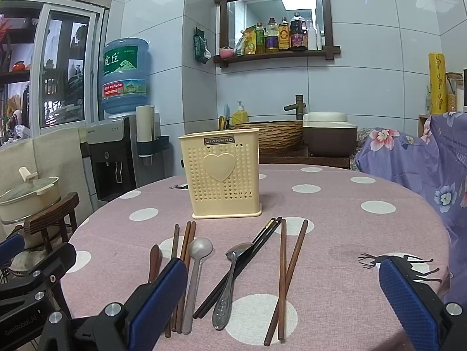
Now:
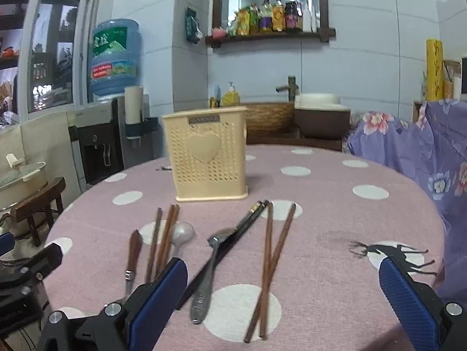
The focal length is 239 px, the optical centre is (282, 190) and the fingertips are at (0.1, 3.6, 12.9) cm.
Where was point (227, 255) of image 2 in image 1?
[244, 268]
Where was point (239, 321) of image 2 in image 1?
[259, 327]
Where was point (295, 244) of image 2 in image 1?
[308, 257]
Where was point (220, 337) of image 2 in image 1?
[242, 341]
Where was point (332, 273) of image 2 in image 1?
[344, 283]
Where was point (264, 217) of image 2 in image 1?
[278, 233]
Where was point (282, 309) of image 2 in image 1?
[299, 315]
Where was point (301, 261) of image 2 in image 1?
[314, 272]
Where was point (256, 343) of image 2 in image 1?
[275, 345]
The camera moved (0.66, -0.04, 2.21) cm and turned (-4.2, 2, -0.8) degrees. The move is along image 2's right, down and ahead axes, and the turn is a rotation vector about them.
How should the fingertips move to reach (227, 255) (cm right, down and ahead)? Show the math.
Same point in image 1: (244, 268)
Lens distortion: small
With the camera's turn undone = (244, 268) rotated by (4.2, -2, 0.8) degrees = (235, 249)
Disparity in x = 235 - 227 = 8 px, too small to triangulate
Depth by eye: about 26.5 cm
Right of the camera: about -6.5 cm
Down from the camera: about 7.5 cm
Offset = (right, down, depth) - fingertips = (-6.5, 7.5, 26.5) - (0.1, 3.6, 12.9) = (-6.6, 3.9, 13.6) cm
If I closed now, would that point be between the fingertips? no
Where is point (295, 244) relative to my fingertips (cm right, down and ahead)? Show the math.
Same point in image 1: (308, 257)
Lens distortion: small
With the camera's turn undone = (308, 257) rotated by (4.2, -2, 0.8) degrees = (298, 239)
Disparity in y = 239 - 244 = -5 px, too small to triangulate
Depth by eye: about 28.7 cm
Right of the camera = (x - centre x) * depth / focal length = (295 - 282) * 28.7 / 239 = 1.6 cm
Down from the camera = (y - centre y) * depth / focal length = (244 - 190) * 28.7 / 239 = 6.5 cm
Offset = (right, down, depth) - fingertips = (1.6, 6.5, 28.7) - (0.1, 3.6, 12.9) = (1.5, 2.9, 15.8) cm
If I closed now, would that point be between the fingertips? no
